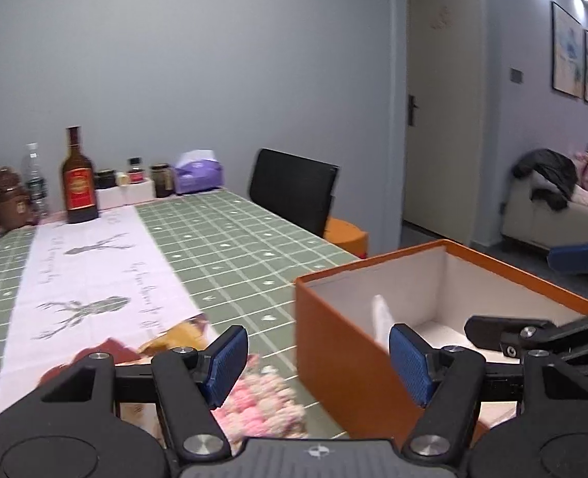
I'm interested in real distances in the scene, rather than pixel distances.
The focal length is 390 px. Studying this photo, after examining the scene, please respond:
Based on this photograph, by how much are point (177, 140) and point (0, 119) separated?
589mm

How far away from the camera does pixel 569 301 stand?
0.304m

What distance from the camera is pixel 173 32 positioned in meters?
1.050

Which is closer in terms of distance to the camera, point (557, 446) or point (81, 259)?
point (557, 446)

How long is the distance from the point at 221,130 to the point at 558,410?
1283mm

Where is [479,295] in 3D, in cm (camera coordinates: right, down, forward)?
(21.5, 6.6, 41.1)

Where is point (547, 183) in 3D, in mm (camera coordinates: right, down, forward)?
(1673, -377, 2145)

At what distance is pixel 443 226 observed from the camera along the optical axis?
9.149 feet

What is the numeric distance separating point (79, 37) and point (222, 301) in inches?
37.08

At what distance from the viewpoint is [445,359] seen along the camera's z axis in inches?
3.93

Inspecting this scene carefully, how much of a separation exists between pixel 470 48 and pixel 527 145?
833mm

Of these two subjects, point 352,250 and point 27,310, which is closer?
point 27,310

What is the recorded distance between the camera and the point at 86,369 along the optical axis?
8.7cm

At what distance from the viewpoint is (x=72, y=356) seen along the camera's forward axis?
0.410 meters

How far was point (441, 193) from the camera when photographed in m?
2.740

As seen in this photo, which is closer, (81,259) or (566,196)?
(81,259)

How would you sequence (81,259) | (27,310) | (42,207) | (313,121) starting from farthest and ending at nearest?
1. (313,121)
2. (42,207)
3. (81,259)
4. (27,310)

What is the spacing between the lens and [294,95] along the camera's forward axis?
134.4 cm

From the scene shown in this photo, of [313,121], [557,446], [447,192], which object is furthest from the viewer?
[447,192]

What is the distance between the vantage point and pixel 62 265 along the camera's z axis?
0.661 m

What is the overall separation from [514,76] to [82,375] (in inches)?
110.64

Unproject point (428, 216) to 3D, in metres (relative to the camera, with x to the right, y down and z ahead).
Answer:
(1.054, -0.180, 2.907)

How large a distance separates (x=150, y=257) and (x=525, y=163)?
252.6 cm
